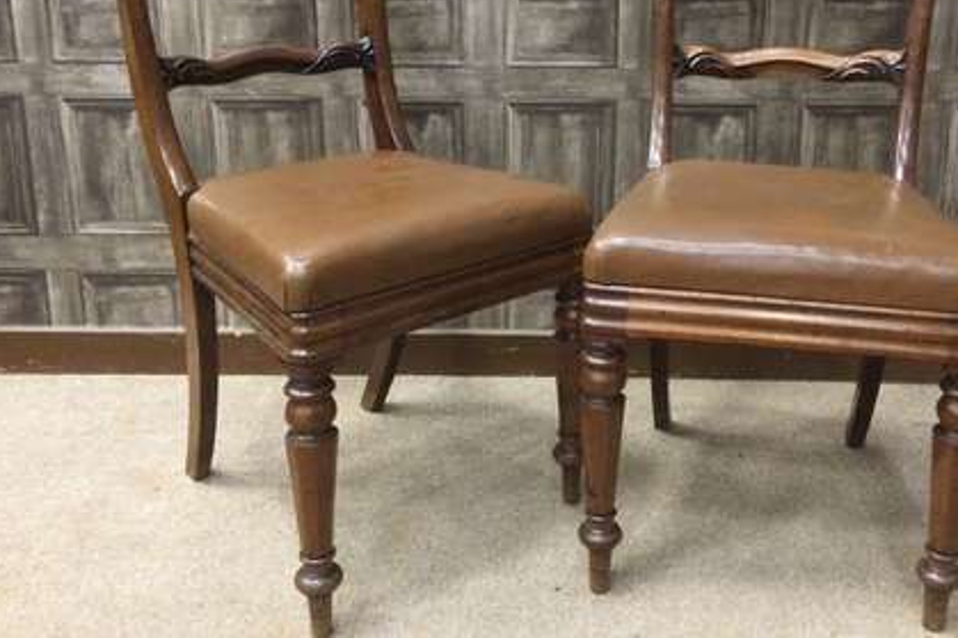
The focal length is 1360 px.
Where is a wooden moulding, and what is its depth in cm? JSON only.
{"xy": [789, 325], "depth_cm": 146.6}
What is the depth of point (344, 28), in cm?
202.5
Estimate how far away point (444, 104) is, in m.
2.060
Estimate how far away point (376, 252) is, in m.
1.460
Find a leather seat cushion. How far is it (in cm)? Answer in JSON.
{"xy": [794, 238], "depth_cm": 146.0}
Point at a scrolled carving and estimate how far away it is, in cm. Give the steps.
Location: (789, 60)
Edges: (673, 62), (904, 65)
Size in the image = sqrt((904 - 673)**2 + (65 - 62)**2) = 231 px
Actual size ~ 30.0 cm
Distance from the camera = focal length * actual size / size in the image = 1360 * 30.0 / 231 = 176.6 cm
